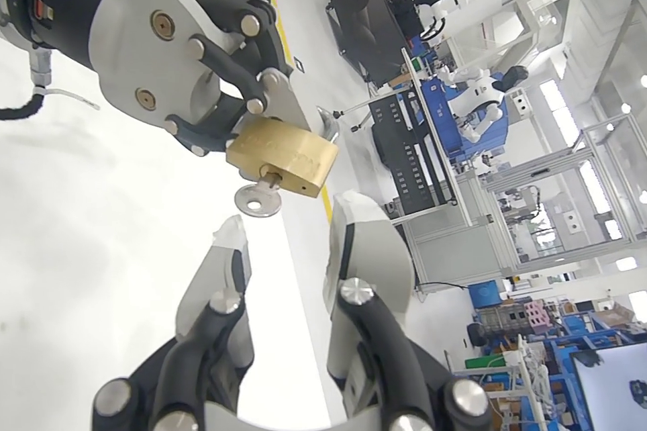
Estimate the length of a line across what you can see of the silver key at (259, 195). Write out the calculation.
Real span ≈ 2.2 cm
Edges: (234, 196), (279, 195)
Span in pixels = sqrt((279 - 234)^2 + (196 - 195)^2) = 45 px
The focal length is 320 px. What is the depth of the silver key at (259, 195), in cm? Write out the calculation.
Distance = focal length * real span / span in pixels = 320 * 2.2 / 45 = 15.6 cm
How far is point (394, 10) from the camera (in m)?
3.729
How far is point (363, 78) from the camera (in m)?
4.397
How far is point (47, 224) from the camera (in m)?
0.274
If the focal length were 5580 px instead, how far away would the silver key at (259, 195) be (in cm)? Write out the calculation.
Distance = focal length * real span / span in pixels = 5580 * 2.2 / 45 = 272.8 cm
